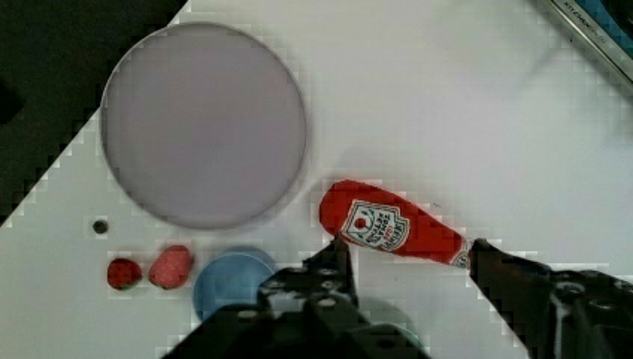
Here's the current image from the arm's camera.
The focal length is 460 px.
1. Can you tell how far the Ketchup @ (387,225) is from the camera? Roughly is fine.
Its depth is about 20 in.
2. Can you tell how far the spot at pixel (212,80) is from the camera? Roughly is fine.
Its depth is about 21 in.
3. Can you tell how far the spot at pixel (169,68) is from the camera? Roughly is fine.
Its depth is about 21 in.
